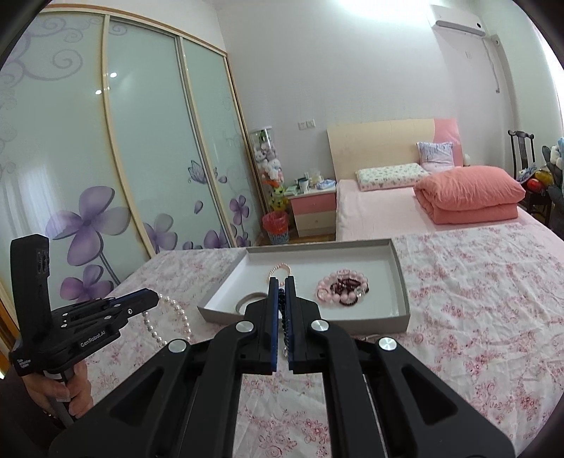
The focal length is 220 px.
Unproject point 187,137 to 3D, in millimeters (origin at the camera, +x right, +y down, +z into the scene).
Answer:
(-702, -680, 1413)

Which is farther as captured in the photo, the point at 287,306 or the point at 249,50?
the point at 249,50

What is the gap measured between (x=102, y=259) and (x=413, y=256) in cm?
112.3

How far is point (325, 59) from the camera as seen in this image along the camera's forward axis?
67.82 inches

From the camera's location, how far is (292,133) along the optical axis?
7.111 feet

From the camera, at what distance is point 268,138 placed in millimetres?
2095

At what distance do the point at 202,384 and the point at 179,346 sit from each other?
0.071 feet

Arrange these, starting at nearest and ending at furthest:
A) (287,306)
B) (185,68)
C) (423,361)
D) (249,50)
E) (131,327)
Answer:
(287,306), (423,361), (131,327), (185,68), (249,50)

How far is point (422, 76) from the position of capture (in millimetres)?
1498

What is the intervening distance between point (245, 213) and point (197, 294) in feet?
5.767

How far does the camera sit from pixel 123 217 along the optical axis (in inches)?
34.01

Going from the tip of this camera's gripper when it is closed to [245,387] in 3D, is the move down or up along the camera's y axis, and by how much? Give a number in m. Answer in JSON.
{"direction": "down", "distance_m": 0.159}

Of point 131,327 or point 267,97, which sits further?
point 267,97

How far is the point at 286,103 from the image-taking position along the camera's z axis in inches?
80.38

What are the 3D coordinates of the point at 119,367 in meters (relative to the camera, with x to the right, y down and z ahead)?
(-0.283, 0.244, 0.239)

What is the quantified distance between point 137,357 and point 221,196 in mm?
1604

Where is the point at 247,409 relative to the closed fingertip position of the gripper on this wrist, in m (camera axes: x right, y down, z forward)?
(-0.040, 0.171, 0.053)

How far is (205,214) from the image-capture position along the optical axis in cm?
158.3

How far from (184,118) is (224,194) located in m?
0.729

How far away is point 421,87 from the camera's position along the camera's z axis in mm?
1563

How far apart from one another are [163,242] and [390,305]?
1.231m

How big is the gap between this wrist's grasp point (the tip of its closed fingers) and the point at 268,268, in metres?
0.337

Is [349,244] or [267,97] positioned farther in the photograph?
[267,97]

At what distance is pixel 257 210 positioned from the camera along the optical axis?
239.4 centimetres

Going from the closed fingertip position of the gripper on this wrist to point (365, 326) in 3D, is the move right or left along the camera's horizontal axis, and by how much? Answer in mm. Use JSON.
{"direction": "right", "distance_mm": 104}

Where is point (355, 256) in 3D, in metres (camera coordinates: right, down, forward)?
(0.148, 0.056, 0.418)

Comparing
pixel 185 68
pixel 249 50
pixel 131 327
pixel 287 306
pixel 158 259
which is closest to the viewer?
pixel 287 306
